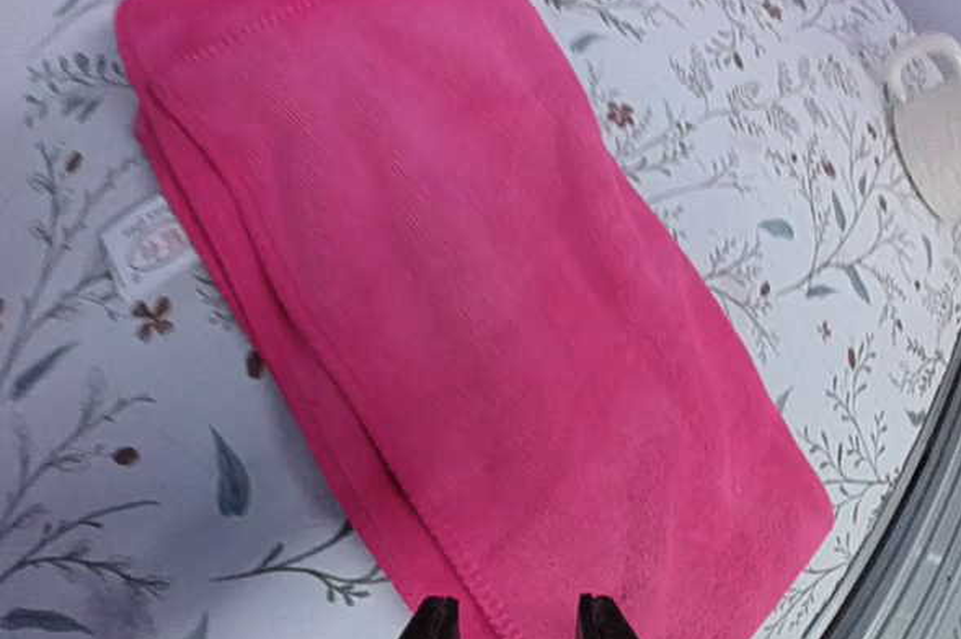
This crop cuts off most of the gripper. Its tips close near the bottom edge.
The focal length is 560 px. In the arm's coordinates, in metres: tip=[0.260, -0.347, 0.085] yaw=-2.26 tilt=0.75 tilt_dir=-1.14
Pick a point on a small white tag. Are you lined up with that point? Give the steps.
Small white tag: at (147, 243)
Spot straight below the gripper: (437, 560)
Gap right in the image ≈ -0.095 m
Gap up in the image ≈ 0.090 m
Image right, in the arm's axes = (cos(yaw), sin(yaw)) = (cos(-2.26), sin(-2.26)) = (-0.636, -0.772)
Image up, in the arm's axes = (-sin(yaw), cos(yaw)) = (0.772, -0.636)
Move = gap right × image right + gap up × image up = -0.095 × (-0.636, -0.772) + 0.090 × (0.772, -0.636) = (0.130, 0.016) m
Target = tip + move = (0.260, -0.347) + (0.130, 0.016) = (0.390, -0.331) m
Distance to move = √(0.130² + 0.016²) = 0.131 m
Lined up (within 0.02 m)? 0.131 ≥ 0.02, so no
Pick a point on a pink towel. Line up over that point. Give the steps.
Pink towel: at (539, 418)
Spot straight below the gripper: (437, 560)
Gap right in the image ≈ 0.030 m
Gap up in the image ≈ 0.043 m
Image right, in the arm's axes = (cos(yaw), sin(yaw)) = (cos(-2.26), sin(-2.26)) = (-0.636, -0.772)
Image up, in the arm's axes = (-sin(yaw), cos(yaw)) = (0.772, -0.636)
Move = gap right × image right + gap up × image up = 0.030 × (-0.636, -0.772) + 0.043 × (0.772, -0.636) = (0.014, -0.051) m
Target = tip + move = (0.260, -0.347) + (0.014, -0.051) = (0.274, -0.398) m
Distance to move = √(0.014² + (-0.051)²) = 0.053 m
Lined up to begin with (within 0.02 m)? 0.053 ≥ 0.02, so no
